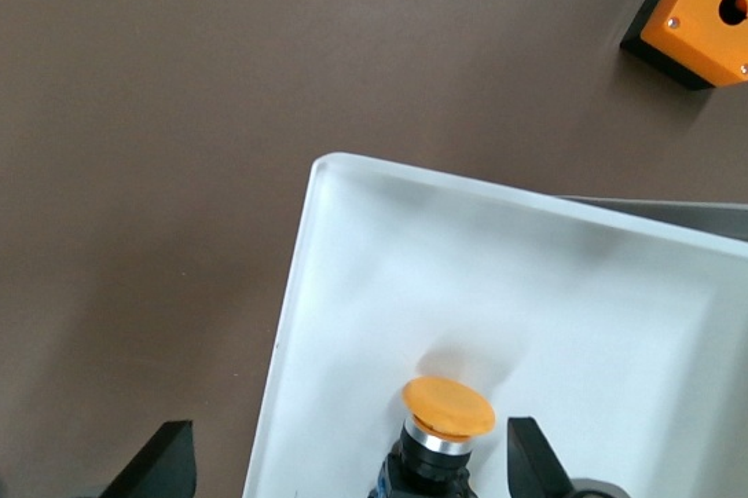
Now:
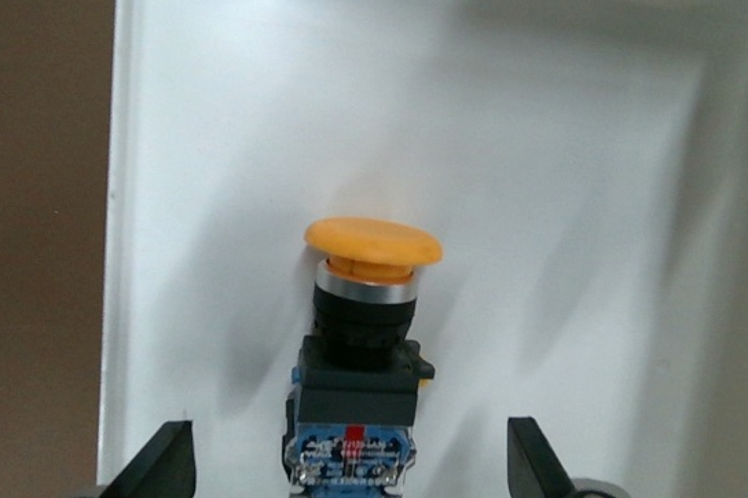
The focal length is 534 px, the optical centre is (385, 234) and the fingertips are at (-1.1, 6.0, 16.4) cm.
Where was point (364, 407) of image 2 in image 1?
out of view
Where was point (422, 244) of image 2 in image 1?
[482, 418]
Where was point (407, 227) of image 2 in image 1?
[471, 388]
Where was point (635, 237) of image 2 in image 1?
[646, 411]
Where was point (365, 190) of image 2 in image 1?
[445, 361]
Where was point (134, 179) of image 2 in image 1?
[291, 332]
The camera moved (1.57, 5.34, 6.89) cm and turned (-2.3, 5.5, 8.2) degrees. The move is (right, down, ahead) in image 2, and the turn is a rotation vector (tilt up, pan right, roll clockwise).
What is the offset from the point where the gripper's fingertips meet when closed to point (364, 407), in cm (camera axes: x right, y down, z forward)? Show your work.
Same point in image 1: out of view, so can't triangulate
Estimated depth ≈ 13.4 cm
Right of the camera = (x − centre x) × depth / focal length = (364 − 385) × 13.4 / 534 = -0.5 cm
Down from the camera = (y − centre y) × depth / focal length = (407 − 234) × 13.4 / 534 = 4.3 cm
From the fingertips = (right, down, depth) − fingertips = (-0.5, 4.3, 13.4) − (-1.1, 6.0, 16.4) = (0.6, -1.7, -3.0) cm
Between the fingers? no
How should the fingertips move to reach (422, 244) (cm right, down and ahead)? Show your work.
Same point in image 1: (482, 418)
Lens distortion: small
With the camera's turn undone = (482, 418) rotated by (2.3, -5.5, -8.2) degrees = (452, 380)
Shift in y = 380 − 244 = 136 px
Pixels from centre = 380 − 234 = 146 px
Depth = (focal length × move down − pixels from centre × move ahead) / shift = (534 × 5.34 − 146 × 6.89) / 136 = (2851.56 − 1005.94) / 136 = 1845.62 / 136 = 13.6 cm
Right of the camera = (x − centre x) × depth / focal length = (422 − 385) × 13.6 / 534 = 0.9 cm
Down from the camera = (y − centre y) × depth / focal length = (244 − 234) × 13.6 / 534 = 0.3 cm
From the fingertips = (right, down, depth) − fingertips = (0.9, 0.3, 13.6) − (-1.1, 6.0, 16.4) = (2.0, -5.7, -2.8) cm
Between the fingers? no
